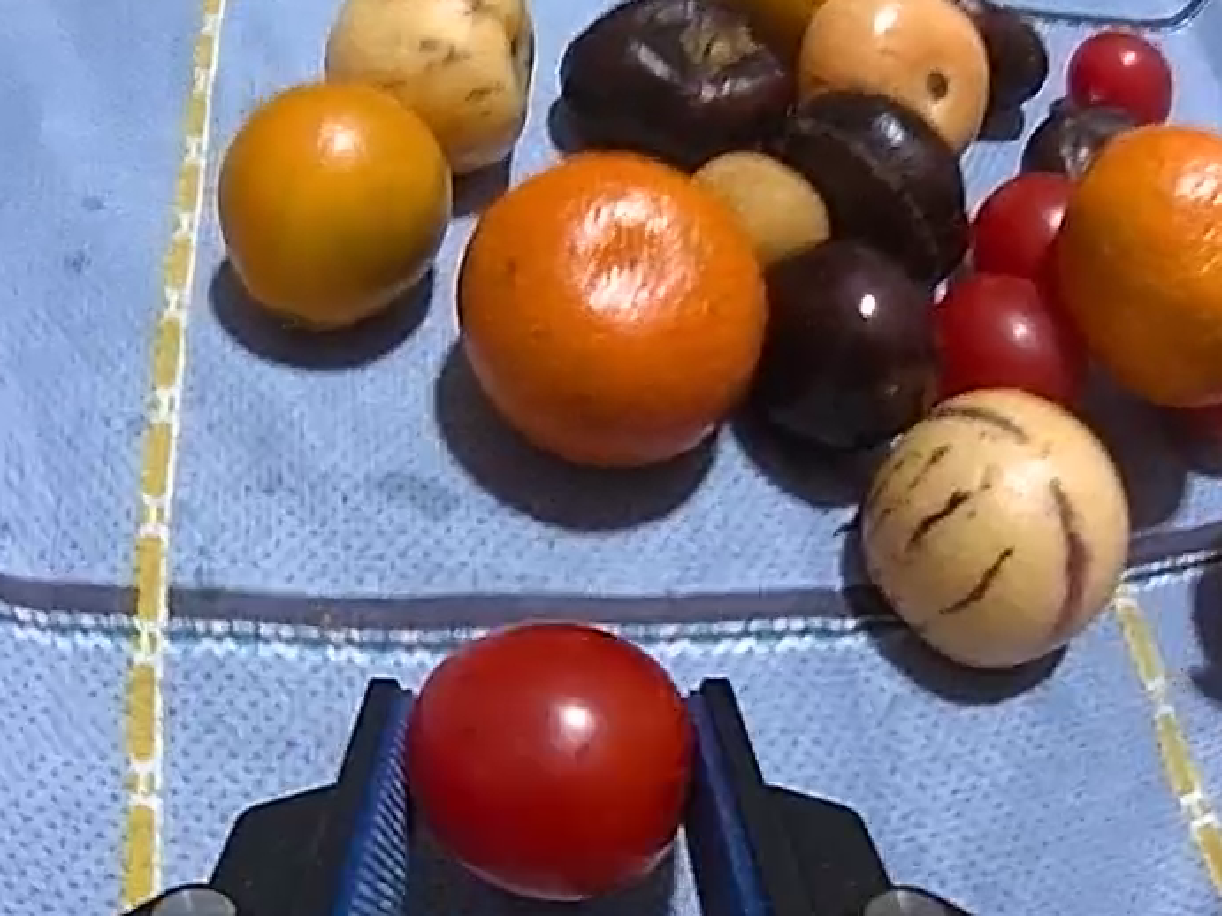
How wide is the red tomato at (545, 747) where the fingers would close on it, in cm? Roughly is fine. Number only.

3

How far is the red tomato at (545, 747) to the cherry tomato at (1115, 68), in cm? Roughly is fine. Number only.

22

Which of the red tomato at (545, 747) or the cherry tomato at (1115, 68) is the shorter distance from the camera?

red tomato

